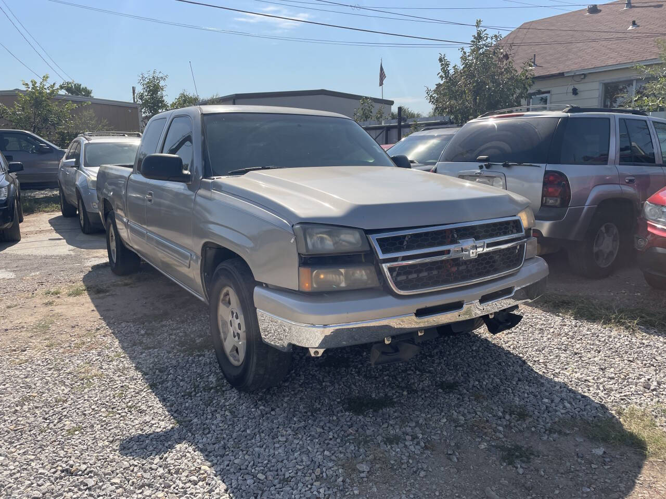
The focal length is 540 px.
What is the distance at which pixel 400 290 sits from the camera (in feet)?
9.45

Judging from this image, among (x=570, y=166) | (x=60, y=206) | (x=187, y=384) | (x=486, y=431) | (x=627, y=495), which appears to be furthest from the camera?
(x=60, y=206)

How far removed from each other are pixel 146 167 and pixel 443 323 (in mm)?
2367

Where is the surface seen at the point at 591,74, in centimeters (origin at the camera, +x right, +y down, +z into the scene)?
(855, -579, 1773)

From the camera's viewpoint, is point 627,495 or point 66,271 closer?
point 627,495

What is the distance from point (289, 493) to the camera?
256 cm

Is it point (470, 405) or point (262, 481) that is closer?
point (262, 481)

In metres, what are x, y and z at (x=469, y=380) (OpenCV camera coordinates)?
(0.93, 0.90, 3.69)

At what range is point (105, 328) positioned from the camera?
4891mm

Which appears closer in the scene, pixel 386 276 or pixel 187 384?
pixel 386 276

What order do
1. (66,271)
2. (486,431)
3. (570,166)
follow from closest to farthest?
(486,431), (570,166), (66,271)

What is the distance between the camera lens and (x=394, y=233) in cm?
289

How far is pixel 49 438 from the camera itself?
10.0 feet

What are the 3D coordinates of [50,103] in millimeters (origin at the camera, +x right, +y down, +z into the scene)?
(-9714, -5023, 18469)

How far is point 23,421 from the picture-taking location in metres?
3.25

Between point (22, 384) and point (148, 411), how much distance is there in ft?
3.63

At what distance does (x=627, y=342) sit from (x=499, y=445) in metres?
2.03

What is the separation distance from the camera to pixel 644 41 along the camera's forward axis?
1742 cm

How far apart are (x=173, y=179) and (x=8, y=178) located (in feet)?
22.5

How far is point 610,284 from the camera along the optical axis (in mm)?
5875

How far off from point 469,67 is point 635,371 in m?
13.1

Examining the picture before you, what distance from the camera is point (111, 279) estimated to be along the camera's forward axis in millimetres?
6594

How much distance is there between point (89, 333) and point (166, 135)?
1.90m
